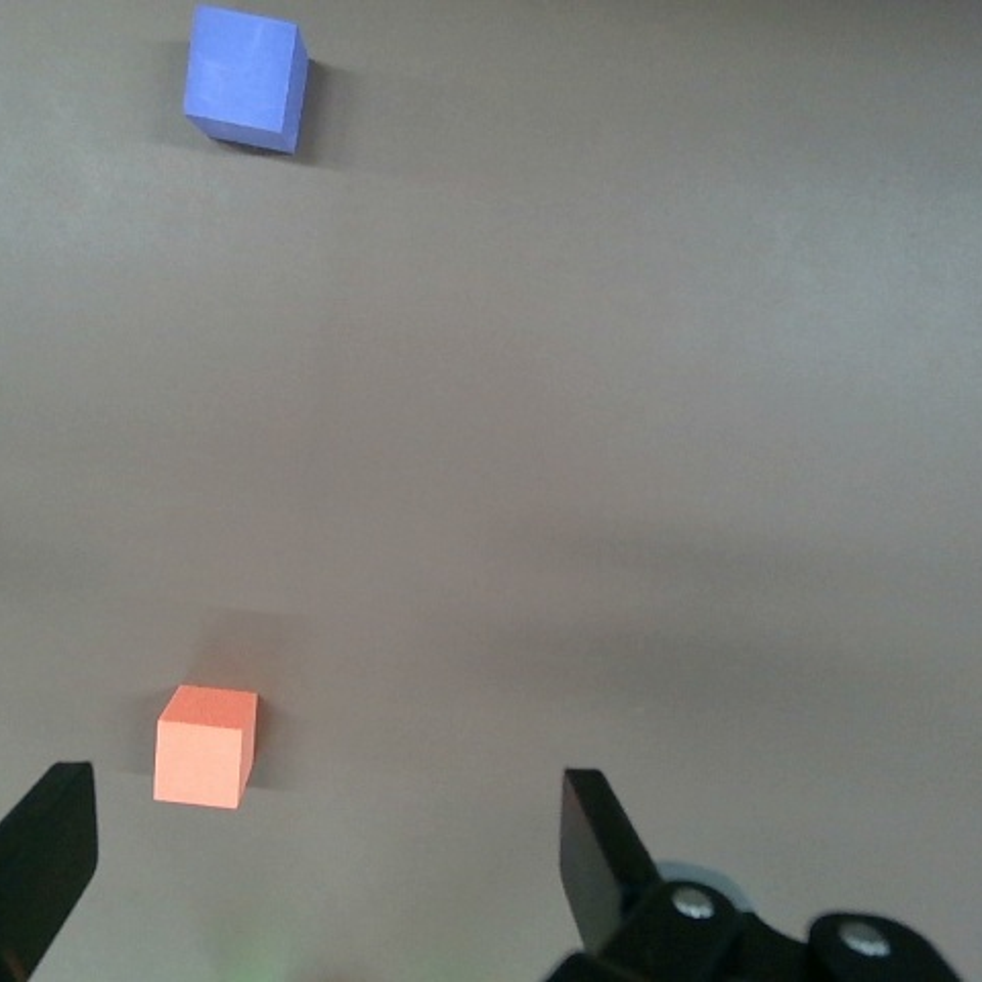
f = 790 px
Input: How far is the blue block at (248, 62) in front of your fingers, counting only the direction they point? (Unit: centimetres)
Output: 32.5
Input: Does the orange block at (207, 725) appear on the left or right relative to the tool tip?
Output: left
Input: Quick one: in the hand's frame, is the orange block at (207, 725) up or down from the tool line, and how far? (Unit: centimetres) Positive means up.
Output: -14.7
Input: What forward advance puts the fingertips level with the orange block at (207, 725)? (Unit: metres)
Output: 0.378
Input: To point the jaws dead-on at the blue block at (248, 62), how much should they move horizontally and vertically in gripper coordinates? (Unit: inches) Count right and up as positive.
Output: [-2.6, 10.8]
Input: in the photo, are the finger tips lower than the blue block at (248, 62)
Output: yes
